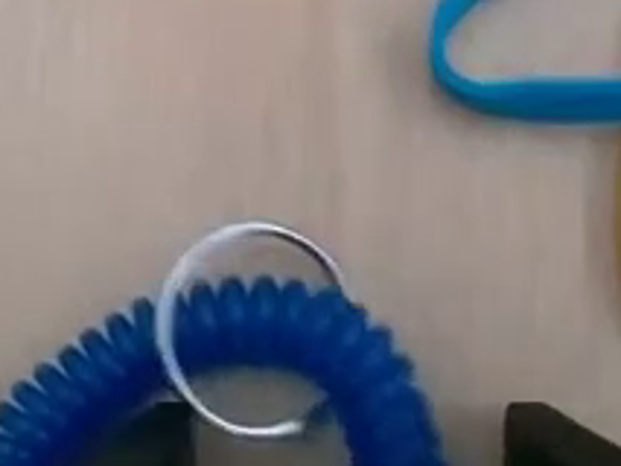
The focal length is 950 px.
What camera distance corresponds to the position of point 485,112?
114 mm

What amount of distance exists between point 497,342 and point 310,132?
0.033 metres

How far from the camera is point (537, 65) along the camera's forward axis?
11.6cm

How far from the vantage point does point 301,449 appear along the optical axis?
109 millimetres

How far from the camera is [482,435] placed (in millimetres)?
109

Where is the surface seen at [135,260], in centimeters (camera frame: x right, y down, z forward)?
(-2.1, 0.3, 11.2)

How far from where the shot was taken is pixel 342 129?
0.377 ft

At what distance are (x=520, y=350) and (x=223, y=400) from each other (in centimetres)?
3.5

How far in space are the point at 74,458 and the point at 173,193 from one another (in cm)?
3.3

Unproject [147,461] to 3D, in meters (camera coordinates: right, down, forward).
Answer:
(-0.015, 0.021, 0.085)

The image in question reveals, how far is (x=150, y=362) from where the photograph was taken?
0.105 meters

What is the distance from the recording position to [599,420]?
10.9 centimetres

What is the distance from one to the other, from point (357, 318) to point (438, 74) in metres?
0.031

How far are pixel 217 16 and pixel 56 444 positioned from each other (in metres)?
0.055

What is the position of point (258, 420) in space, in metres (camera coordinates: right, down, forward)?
(-0.006, 0.022, 0.109)

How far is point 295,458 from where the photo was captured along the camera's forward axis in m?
0.109

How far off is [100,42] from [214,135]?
1.9cm

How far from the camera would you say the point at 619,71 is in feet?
0.381
